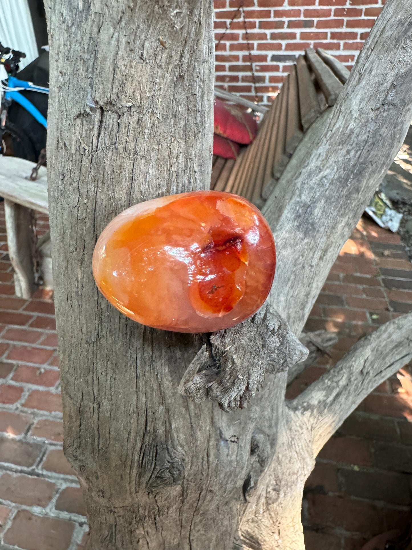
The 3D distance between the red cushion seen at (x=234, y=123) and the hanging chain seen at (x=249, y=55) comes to 89cm.
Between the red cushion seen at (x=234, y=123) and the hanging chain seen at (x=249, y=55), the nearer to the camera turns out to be the red cushion.
